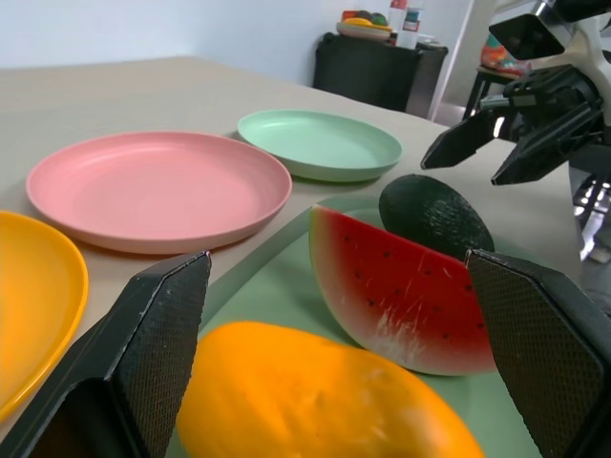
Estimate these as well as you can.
camera proximity the point at (x=162, y=319) vs the point at (x=49, y=361) - The point at (x=162, y=319).
measured distance the point at (x=49, y=361) to the point at (x=162, y=319) - 0.130 meters.
depth at the point at (x=170, y=203) - 0.301 meters.
